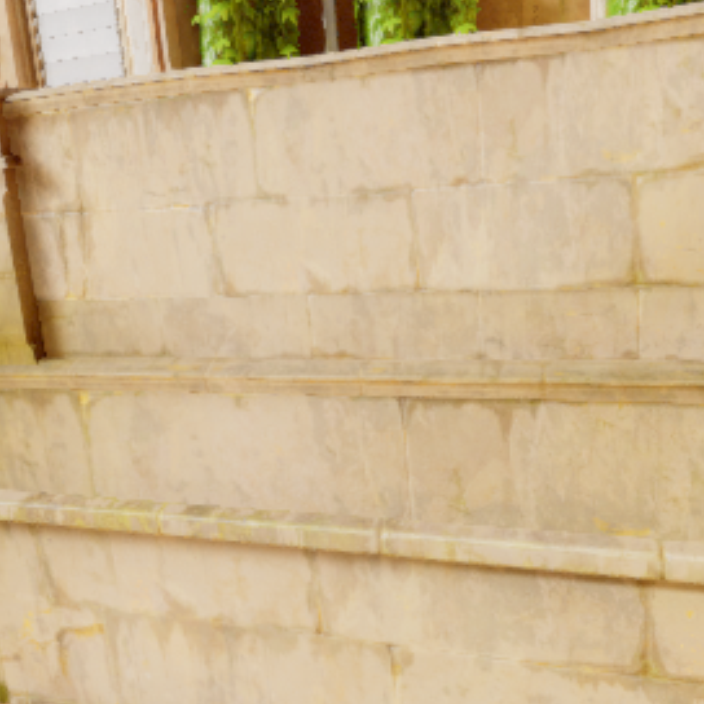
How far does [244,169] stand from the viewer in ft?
13.4

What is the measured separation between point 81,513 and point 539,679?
2.56 m

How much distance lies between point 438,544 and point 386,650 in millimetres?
815

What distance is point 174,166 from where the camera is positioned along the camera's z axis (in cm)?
413

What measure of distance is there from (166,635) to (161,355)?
5.62ft

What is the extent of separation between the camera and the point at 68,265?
14.6 ft

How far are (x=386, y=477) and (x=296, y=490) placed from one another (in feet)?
1.62

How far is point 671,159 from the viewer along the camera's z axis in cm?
371

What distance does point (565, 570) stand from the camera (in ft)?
13.6

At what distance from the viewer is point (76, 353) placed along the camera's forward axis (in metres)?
4.62

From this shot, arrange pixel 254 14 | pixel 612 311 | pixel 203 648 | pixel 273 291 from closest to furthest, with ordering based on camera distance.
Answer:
pixel 612 311
pixel 273 291
pixel 203 648
pixel 254 14

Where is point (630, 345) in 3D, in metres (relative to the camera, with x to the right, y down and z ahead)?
(1.22, -0.05, 4.00)

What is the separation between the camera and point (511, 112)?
12.3 feet

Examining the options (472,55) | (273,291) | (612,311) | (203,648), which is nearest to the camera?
(472,55)

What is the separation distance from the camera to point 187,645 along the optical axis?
4945 mm

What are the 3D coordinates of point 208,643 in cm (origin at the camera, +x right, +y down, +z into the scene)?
(-87, 168, 490)

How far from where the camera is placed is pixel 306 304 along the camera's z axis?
167 inches

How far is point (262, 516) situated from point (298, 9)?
19.4 feet

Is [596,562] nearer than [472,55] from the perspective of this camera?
No

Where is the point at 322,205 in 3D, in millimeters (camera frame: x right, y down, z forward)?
(-167, -729, 4056)

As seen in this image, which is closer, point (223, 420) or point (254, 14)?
point (223, 420)

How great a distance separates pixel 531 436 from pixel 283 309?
4.39ft

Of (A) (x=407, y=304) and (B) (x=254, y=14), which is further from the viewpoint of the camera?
(B) (x=254, y=14)
